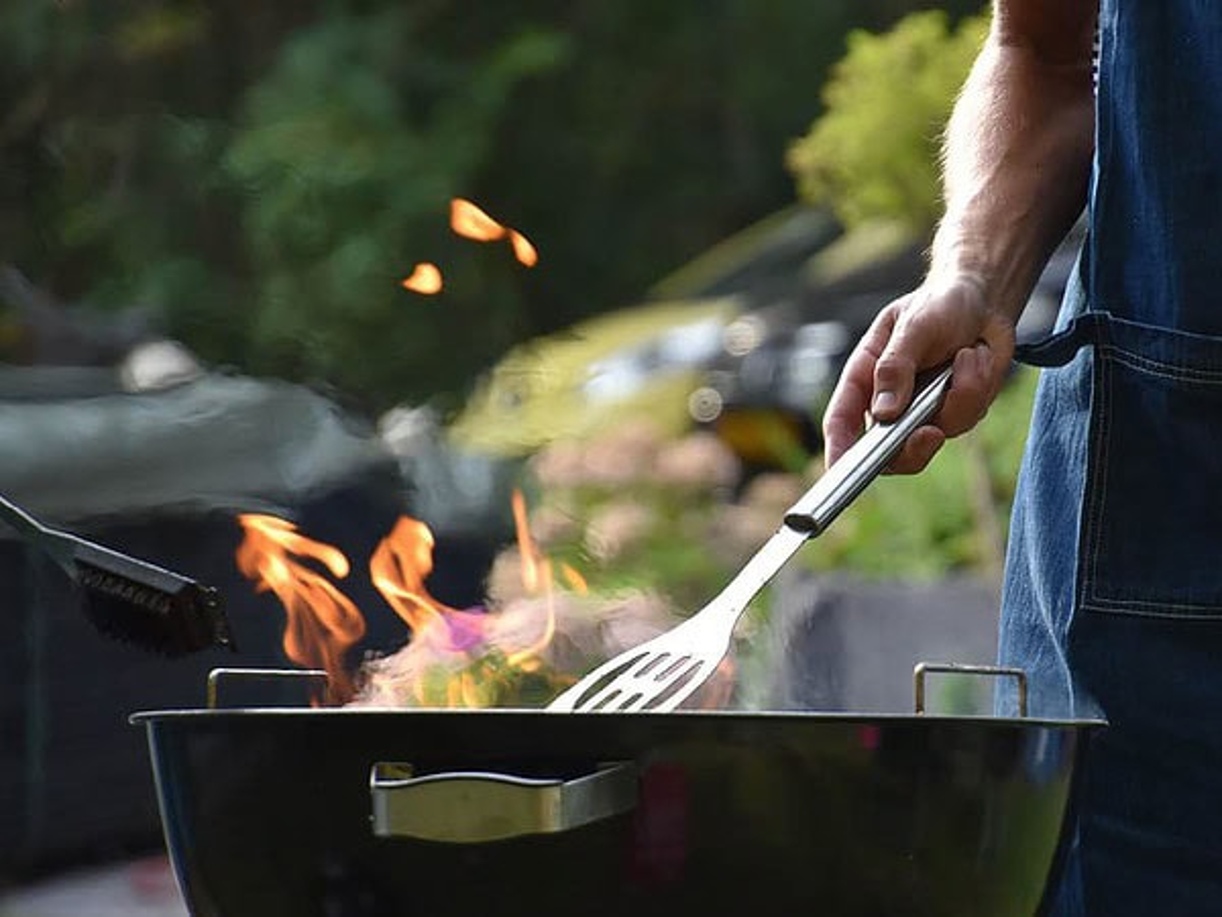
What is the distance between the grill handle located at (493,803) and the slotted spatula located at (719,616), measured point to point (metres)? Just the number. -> 0.22
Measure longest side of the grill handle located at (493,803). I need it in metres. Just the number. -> 0.12
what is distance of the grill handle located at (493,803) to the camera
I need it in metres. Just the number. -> 1.59
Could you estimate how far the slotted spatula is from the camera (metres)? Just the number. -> 1.76
